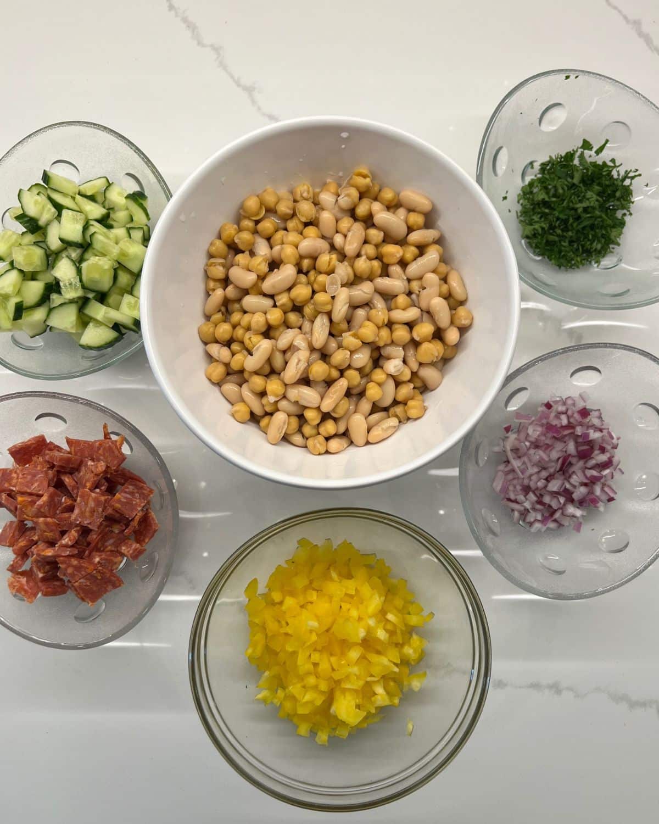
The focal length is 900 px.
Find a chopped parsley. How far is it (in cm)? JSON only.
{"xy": [576, 207], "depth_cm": 48.5}
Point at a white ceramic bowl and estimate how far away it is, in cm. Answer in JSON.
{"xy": [286, 170], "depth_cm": 46.5}
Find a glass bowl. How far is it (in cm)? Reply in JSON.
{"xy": [372, 746], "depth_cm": 50.6}
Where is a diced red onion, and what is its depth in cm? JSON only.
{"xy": [557, 465], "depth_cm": 48.5}
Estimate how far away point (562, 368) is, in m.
0.512
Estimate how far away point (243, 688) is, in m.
0.511
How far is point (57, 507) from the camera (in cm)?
47.0
